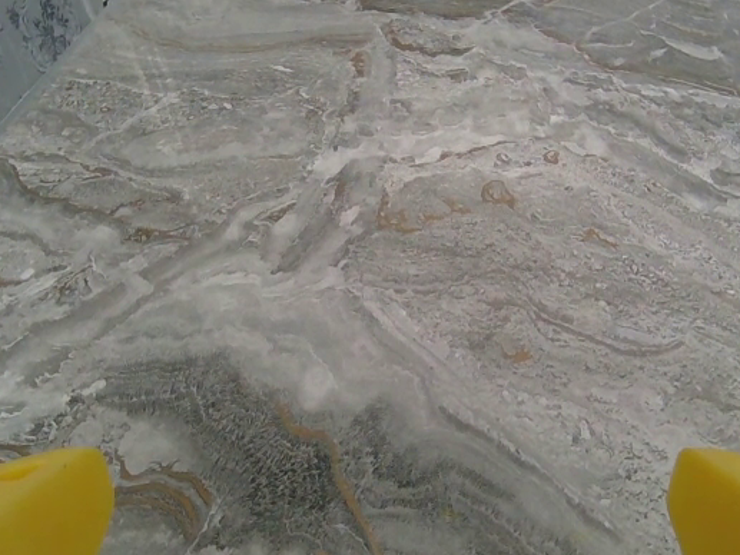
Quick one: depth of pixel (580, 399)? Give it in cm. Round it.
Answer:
17 centimeters
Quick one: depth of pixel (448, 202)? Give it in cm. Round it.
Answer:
23 centimeters
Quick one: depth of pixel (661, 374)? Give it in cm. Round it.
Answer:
18 centimeters
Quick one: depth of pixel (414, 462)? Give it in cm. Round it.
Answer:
17 centimeters
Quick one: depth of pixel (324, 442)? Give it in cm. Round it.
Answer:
17 centimeters
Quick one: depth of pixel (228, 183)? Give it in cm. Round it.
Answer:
24 centimeters
